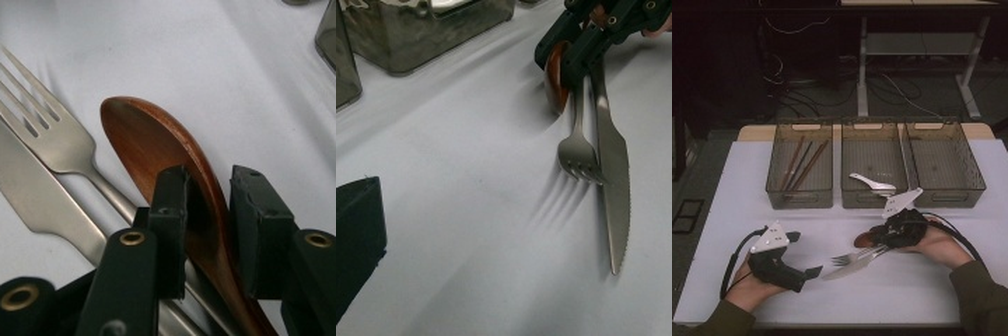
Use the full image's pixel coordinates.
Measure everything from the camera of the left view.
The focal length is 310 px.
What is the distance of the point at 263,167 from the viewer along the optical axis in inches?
4.90

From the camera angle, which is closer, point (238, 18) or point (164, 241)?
point (164, 241)

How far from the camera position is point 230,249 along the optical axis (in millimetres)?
83

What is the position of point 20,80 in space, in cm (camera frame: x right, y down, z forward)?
(-7.5, -4.4, 15.6)

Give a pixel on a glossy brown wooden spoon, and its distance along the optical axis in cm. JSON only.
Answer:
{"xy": [161, 150], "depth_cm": 9.5}

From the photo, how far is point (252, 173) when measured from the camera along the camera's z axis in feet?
0.291

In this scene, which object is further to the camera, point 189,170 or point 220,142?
point 220,142

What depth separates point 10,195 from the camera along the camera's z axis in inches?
4.98

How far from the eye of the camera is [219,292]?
8.5cm

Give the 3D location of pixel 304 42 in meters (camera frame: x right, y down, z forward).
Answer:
(0.070, -0.064, 0.153)

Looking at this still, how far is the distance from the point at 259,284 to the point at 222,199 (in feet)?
0.083

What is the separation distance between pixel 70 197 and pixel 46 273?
0.029 metres

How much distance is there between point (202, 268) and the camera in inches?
3.50

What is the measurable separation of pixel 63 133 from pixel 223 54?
8.8cm

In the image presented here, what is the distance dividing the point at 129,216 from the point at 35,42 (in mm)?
116

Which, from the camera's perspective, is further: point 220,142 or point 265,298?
point 220,142

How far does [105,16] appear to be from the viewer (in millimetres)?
173

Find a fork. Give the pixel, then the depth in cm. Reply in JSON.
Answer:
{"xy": [45, 132], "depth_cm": 13.8}

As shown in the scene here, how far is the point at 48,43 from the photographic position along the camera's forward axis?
0.167m
